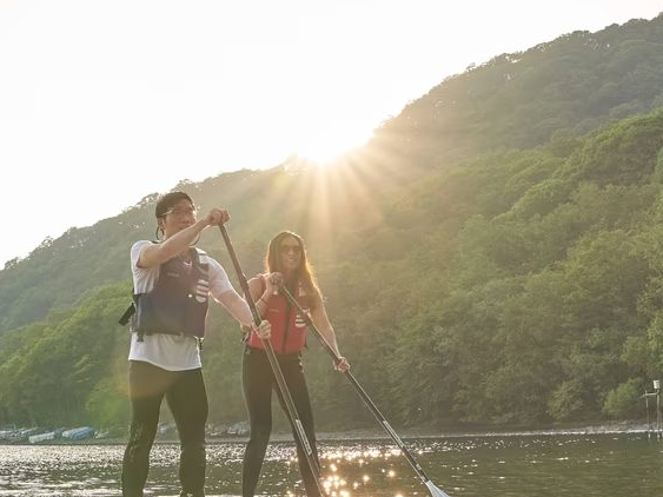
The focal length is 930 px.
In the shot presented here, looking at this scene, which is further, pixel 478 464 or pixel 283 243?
pixel 478 464

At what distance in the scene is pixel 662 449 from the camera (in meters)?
35.6

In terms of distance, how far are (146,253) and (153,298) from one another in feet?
1.64

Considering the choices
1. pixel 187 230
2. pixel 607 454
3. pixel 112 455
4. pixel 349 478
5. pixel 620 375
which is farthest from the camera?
pixel 620 375

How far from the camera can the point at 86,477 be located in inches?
1176

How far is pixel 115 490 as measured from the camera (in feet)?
75.1

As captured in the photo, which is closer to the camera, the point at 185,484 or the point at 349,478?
the point at 185,484

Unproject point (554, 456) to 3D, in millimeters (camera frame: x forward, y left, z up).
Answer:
(33544, -7610, -7237)

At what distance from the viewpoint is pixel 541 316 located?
7731cm

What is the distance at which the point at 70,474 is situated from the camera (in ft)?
107

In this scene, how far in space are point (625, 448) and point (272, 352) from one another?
31677 mm

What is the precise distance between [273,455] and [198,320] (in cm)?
3867

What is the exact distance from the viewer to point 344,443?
2603 inches

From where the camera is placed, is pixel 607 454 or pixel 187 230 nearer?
pixel 187 230

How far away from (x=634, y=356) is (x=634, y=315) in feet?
25.3

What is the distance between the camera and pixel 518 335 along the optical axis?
254ft

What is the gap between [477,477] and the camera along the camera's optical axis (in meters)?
23.3

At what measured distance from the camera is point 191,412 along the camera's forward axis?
9.11 meters

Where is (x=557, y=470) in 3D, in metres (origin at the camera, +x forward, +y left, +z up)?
(24.99, -5.76, -5.75)

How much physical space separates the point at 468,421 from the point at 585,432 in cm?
1959

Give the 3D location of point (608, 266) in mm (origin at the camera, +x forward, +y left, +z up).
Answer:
(76844, -21502, -1472)

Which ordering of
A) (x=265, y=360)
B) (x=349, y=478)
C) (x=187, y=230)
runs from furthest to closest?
(x=349, y=478) → (x=265, y=360) → (x=187, y=230)

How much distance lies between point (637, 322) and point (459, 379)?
1557 centimetres
